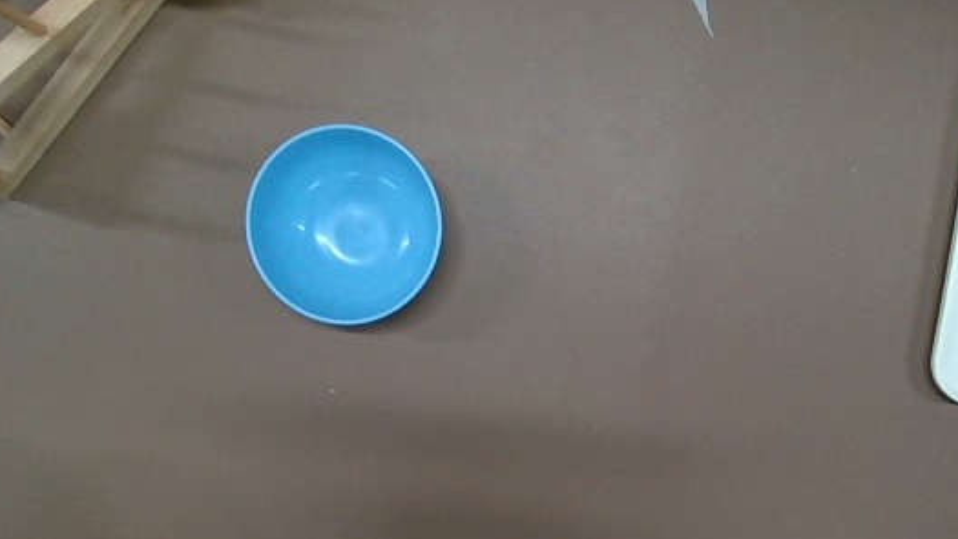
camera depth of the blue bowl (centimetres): 52
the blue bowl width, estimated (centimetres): 13
